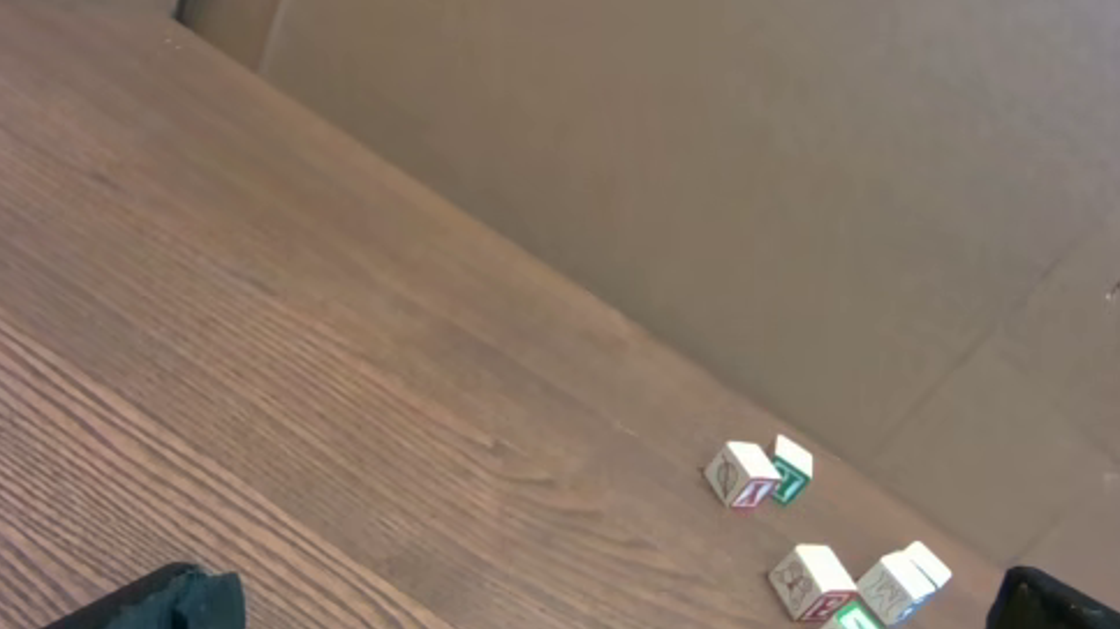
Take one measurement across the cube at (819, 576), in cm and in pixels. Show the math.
Physical size ≈ 3.8 cm
Edges: (785, 603), (838, 562)
Size in pixels = sqrt((838 - 785)^2 + (603 - 562)^2) = 67 px
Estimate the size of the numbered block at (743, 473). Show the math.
Physical size ≈ 4.0 cm
Edges: (720, 497), (764, 453)
Size in pixels = sqrt((764 - 720)^2 + (497 - 453)^2) = 62 px
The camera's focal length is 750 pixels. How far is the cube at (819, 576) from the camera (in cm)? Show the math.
Distance = focal length * physical size / size in pixels = 750 * 3.8 / 67 = 42.5 cm
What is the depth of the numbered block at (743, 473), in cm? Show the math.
Distance = focal length * physical size / size in pixels = 750 * 4.0 / 62 = 48.4 cm
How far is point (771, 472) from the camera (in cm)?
47.4
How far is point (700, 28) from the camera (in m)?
0.566
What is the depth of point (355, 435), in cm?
35.8
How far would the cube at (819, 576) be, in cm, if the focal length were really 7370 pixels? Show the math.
Distance = focal length * physical size / size in pixels = 7370 * 3.8 / 67 = 418.0 cm
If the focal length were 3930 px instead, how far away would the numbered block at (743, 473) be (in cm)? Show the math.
Distance = focal length * physical size / size in pixels = 3930 * 4.0 / 62 = 253.5 cm
